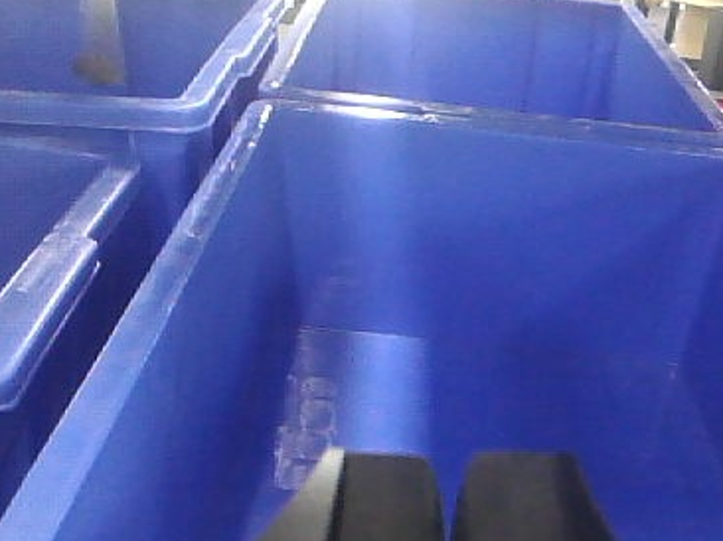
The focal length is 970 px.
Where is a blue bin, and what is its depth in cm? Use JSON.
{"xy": [573, 64], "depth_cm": 107.3}
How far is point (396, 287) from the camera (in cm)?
69.8
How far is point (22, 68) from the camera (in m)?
0.852
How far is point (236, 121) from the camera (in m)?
0.639
